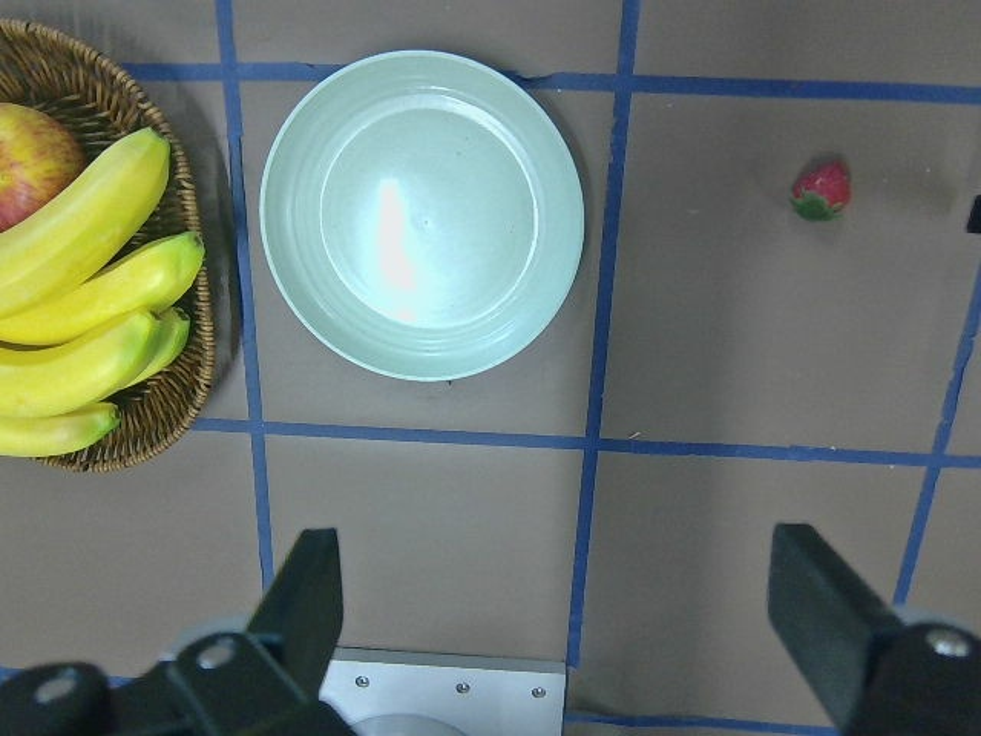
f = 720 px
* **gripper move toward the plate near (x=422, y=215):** left: 0.069 m, up: 0.071 m, forward: 0.310 m
